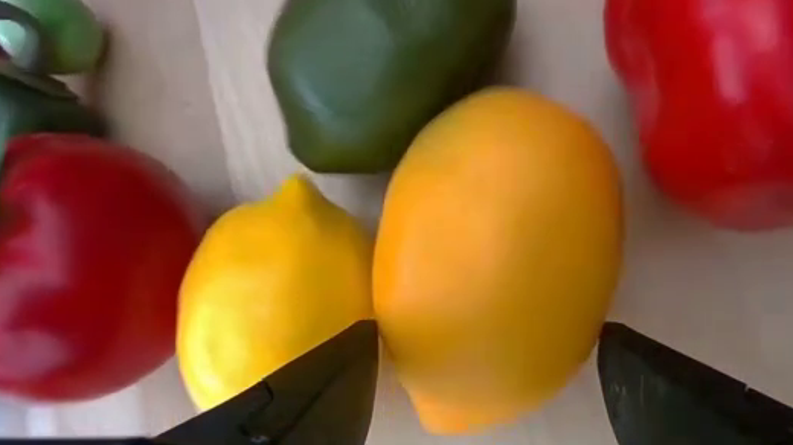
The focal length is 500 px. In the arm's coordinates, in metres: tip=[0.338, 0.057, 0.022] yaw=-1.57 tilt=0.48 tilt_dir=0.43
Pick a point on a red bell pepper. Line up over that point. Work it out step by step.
Red bell pepper: at (773, 86)
Going straight down, the gripper lands at: (494, 338)
Offset right in the image: about 0.048 m
Offset up in the image: about 0.042 m
Image right, in the arm's axes = (cos(yaw), sin(yaw)) = (cos(-1.57), sin(-1.57)) = (0.001, -1.000)
Image up, in the arm's axes = (-sin(yaw), cos(yaw)) = (1.000, 0.001)
Move = offset right * image right + offset up * image up = 0.048 * (0.001, -1.000) + 0.042 * (1.000, 0.001) = (0.042, -0.048) m
Goal = tip + move = (0.338, 0.057) + (0.042, -0.048) = (0.380, 0.009) m
Distance to move = sqrt(0.042^2 + (-0.048)^2) = 0.064 m
Lined up to begin with (within 0.02 m)? 0.064 >= 0.02, so no
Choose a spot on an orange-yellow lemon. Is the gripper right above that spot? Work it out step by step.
Orange-yellow lemon: at (499, 255)
Going straight down, the gripper lands at: (494, 338)
Offset right in the image: about 0.004 m
Offset up in the image: about 0.017 m
Image right, in the arm's axes = (cos(yaw), sin(yaw)) = (cos(-1.57), sin(-1.57)) = (0.001, -1.000)
Image up, in the arm's axes = (-sin(yaw), cos(yaw)) = (1.000, 0.001)
Move = offset right * image right + offset up * image up = 0.004 * (0.001, -1.000) + 0.017 * (1.000, 0.001) = (0.017, -0.004) m
Goal = tip + move = (0.338, 0.057) + (0.017, -0.004) = (0.355, 0.053) m
Distance to move = sqrt(0.017^2 + (-0.004)^2) = 0.017 m
Lined up (within 0.02 m)? 0.017 < 0.02, so yes
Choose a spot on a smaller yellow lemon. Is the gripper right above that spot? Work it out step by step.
Smaller yellow lemon: at (273, 308)
Going straight down, the gripper lands at: (494, 338)
Offset right in the image: about -0.045 m
Offset up in the image: about 0.007 m
Image right, in the arm's axes = (cos(yaw), sin(yaw)) = (cos(-1.57), sin(-1.57)) = (0.001, -1.000)
Image up, in the arm's axes = (-sin(yaw), cos(yaw)) = (1.000, 0.001)
Move = offset right * image right + offset up * image up = -0.045 * (0.001, -1.000) + 0.007 * (1.000, 0.001) = (0.007, 0.045) m
Goal = tip + move = (0.338, 0.057) + (0.007, 0.045) = (0.345, 0.102) m
Distance to move = sqrt(0.007^2 + 0.045^2) = 0.046 m
Lined up (within 0.02 m)? 0.046 >= 0.02, so no
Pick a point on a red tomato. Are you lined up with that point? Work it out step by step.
Red tomato: at (67, 284)
Going straight down, the gripper lands at: (494, 338)
Offset right in the image: about -0.091 m
Offset up in the image: about 0.012 m
Image right, in the arm's axes = (cos(yaw), sin(yaw)) = (cos(-1.57), sin(-1.57)) = (0.001, -1.000)
Image up, in the arm's axes = (-sin(yaw), cos(yaw)) = (1.000, 0.001)
Move = offset right * image right + offset up * image up = -0.091 * (0.001, -1.000) + 0.012 * (1.000, 0.001) = (0.012, 0.091) m
Goal = tip + move = (0.338, 0.057) + (0.012, 0.091) = (0.350, 0.148) m
Distance to move = sqrt(0.012^2 + 0.091^2) = 0.092 m
Lined up (within 0.02 m)? 0.092 >= 0.02, so no
